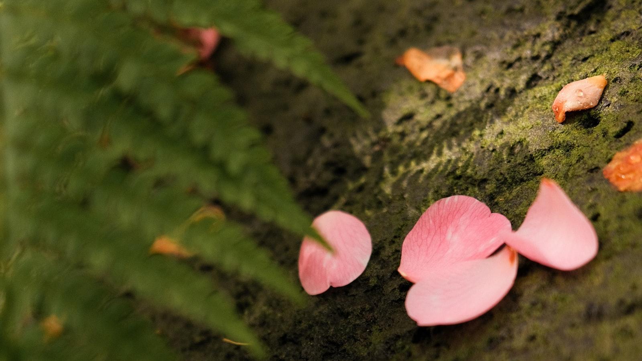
Please compute the straight-line distance between the small pink petal at (462, 290) and the orange leaf with water droplet at (578, 96). Answer in a sentence.
It's about 62mm.

Depth reading at the small pink petal at (462, 290)? Tell me briefly.
Around 149mm.

Is distance camera to the pink petal at (451, 236) smaller than 220mm?
Yes

Between the pink petal at (451, 236) and the brown dried leaf fragment at (436, 66), how far is it? Tell me briefly.
Just about 68mm.

